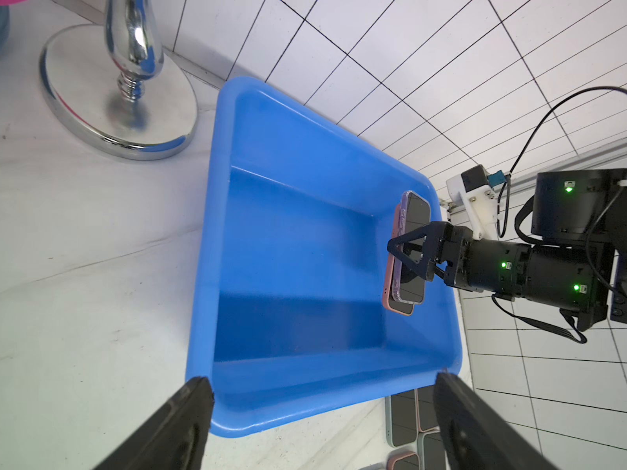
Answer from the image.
Q: Need the farther of the surface at (x=562, y=185) and the surface at (x=511, y=378) from the camera.
A: The surface at (x=511, y=378).
Q: Need the farther of the surface at (x=307, y=405) and the surface at (x=198, y=427) from the camera.
A: The surface at (x=307, y=405).
Q: Need the farther of the surface at (x=449, y=353) and the surface at (x=454, y=156) from the camera.
A: The surface at (x=454, y=156).
Q: For this image, determine the depth of the surface at (x=430, y=364). Answer in inches. A rough figure will do.
A: 15 in.
Q: How far is the surface at (x=449, y=353) away from the surface at (x=454, y=156), in inches? A rough figure will do.
A: 16 in.
